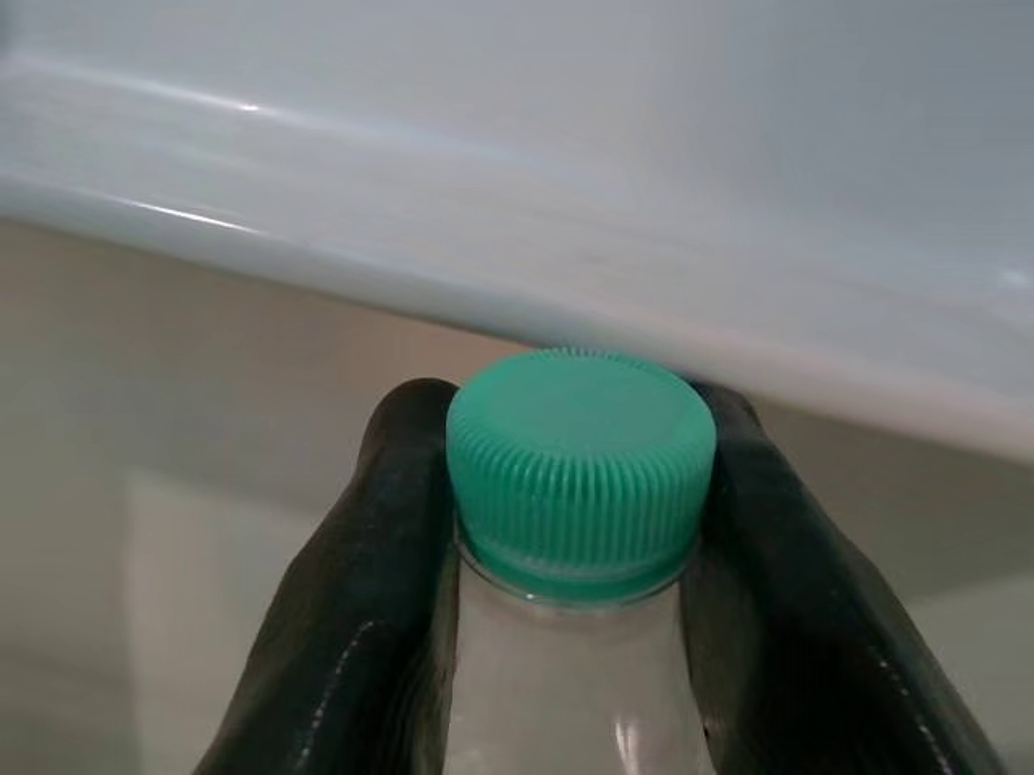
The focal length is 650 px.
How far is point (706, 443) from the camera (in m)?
0.07
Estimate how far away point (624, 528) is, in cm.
6.5
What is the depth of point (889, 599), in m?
0.06
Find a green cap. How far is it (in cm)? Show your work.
Location: (579, 451)
Endpoints: (448, 463), (707, 489)
Size in pixels = √((707 - 448)² + (489 - 463)²) = 260 px
Real size ≈ 2.8 cm
Depth = focal length × real size / size in pixels = 650 × 2.8 / 260 = 7.0 cm
